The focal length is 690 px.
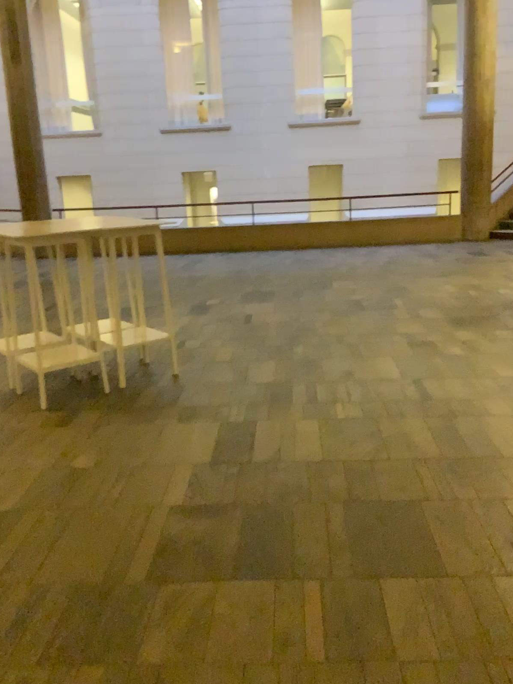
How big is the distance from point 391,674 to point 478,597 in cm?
52

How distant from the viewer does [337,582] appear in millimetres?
2595

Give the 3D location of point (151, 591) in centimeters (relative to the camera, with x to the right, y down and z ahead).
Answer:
(-39, 94, 260)

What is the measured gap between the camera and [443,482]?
3.33 metres

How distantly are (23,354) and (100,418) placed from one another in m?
0.92

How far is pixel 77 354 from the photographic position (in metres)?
4.87

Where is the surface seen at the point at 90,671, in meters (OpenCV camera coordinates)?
(-0.53, 1.05, 2.20)

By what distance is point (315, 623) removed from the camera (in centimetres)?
237

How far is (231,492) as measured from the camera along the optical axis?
335cm

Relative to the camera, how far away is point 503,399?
14.4 ft

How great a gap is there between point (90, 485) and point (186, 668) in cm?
146

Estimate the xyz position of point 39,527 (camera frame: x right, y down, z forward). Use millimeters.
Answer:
(-971, 830, 3097)

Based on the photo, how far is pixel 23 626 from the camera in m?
2.44

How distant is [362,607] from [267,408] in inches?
82.5

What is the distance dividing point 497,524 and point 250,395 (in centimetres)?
210

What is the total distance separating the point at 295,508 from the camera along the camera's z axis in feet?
10.4

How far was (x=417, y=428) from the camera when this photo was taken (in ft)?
13.2

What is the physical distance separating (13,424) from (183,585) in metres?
2.21
